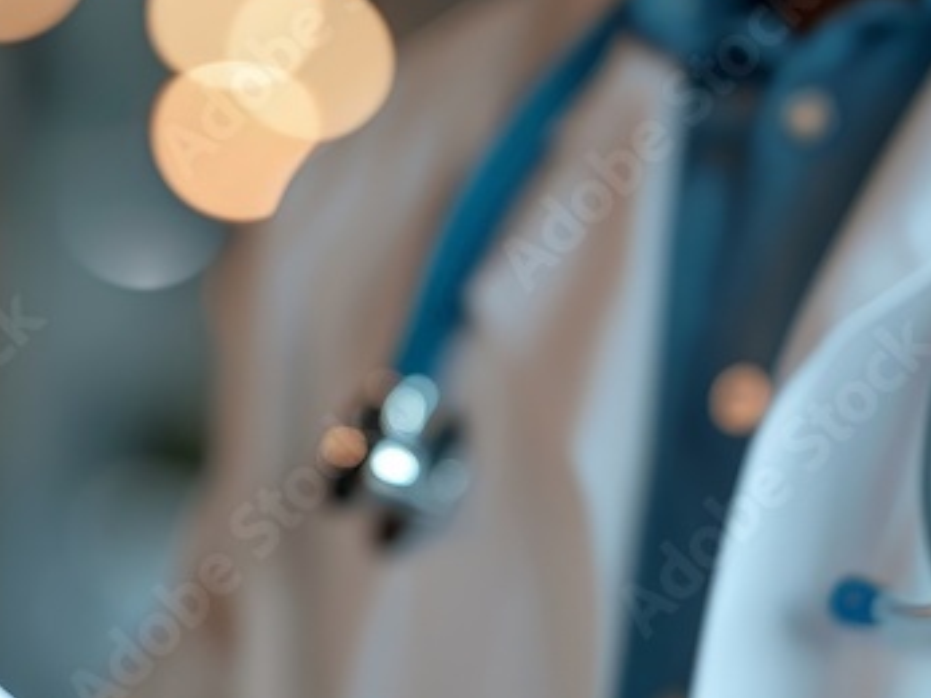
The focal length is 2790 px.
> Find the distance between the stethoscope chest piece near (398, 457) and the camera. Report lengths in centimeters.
86.7 cm.
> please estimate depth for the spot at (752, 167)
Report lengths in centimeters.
88.5 cm.
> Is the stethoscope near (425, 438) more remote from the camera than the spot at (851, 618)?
Yes.
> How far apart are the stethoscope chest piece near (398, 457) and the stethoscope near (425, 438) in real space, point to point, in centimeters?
1.8 cm.
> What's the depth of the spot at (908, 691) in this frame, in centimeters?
75.5 cm.
